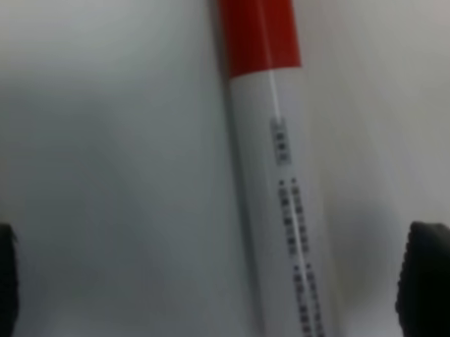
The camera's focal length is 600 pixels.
[request] need to line up on the pen near (274, 137), how much each way
Use cm. Just the number. Positive means right and down.
[reply] [+1.3, -2.5]
[request] In the approach direction, what's the distance between the fingertips and the pen near (274, 137) (cm)? Just the number.
[reply] 0.7
